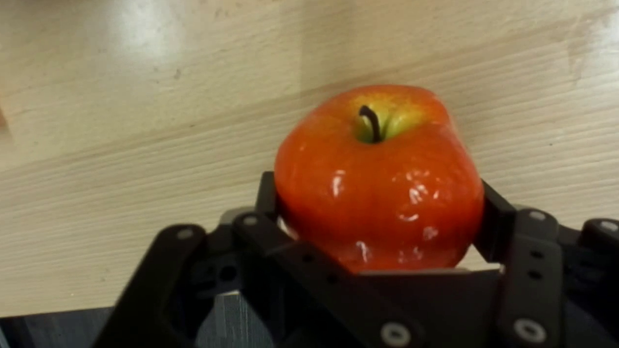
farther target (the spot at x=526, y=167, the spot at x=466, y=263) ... spot at x=466, y=263
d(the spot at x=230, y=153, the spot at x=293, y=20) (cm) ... 8
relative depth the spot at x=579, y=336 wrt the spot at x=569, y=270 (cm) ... -4
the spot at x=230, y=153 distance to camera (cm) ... 21
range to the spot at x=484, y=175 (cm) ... 19
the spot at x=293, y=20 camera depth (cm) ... 17
